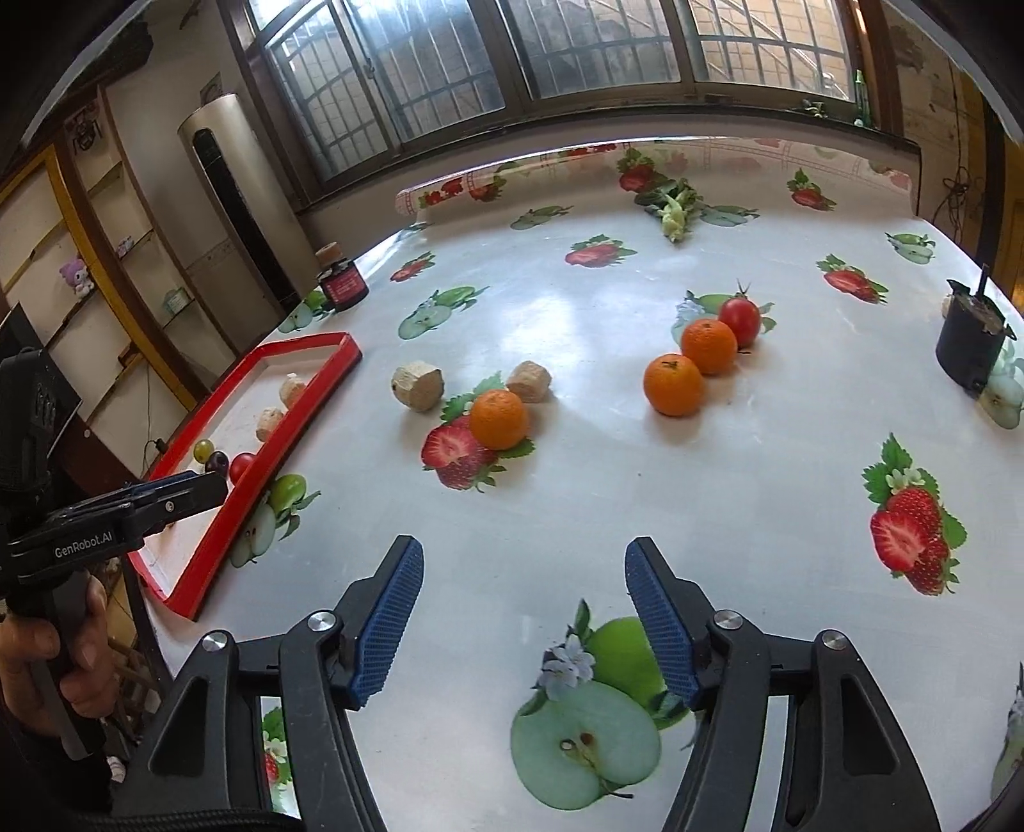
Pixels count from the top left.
Euclidean distance the orange at pixel (673, 385) to the rough beige chunk at pixel (417, 385) (cm): 15.9
less depth (the rough beige chunk at pixel (417, 385) vs the orange at pixel (673, 385)): orange
width (the rough beige chunk at pixel (417, 385)) (cm): 3.7
